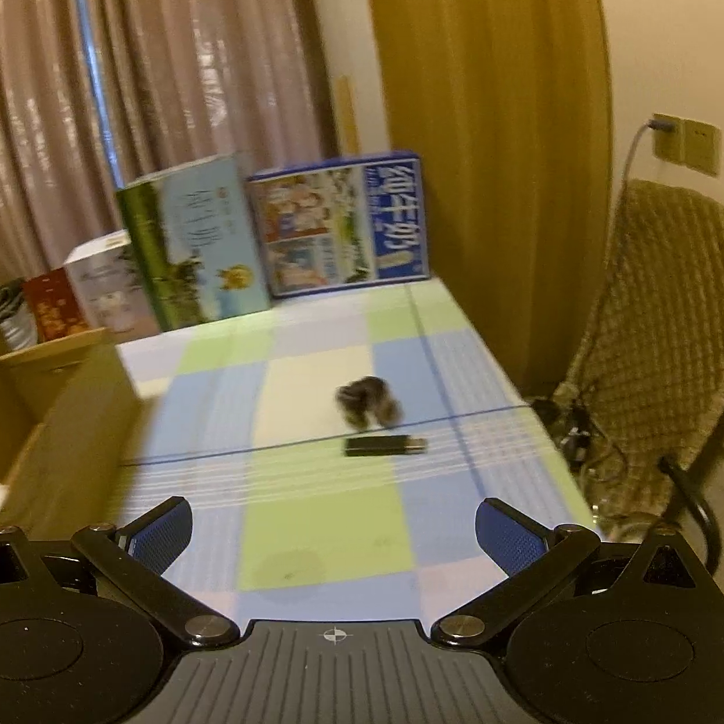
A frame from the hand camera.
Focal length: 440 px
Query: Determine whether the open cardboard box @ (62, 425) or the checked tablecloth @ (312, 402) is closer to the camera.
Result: the open cardboard box
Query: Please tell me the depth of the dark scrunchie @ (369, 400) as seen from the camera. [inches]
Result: 18.5 inches
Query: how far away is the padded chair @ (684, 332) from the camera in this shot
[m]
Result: 0.565 metres
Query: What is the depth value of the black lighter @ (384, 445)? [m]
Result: 0.443 metres
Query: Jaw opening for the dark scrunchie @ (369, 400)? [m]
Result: 0.057 metres
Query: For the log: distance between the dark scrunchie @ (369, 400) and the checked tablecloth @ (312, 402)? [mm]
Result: 85 millimetres
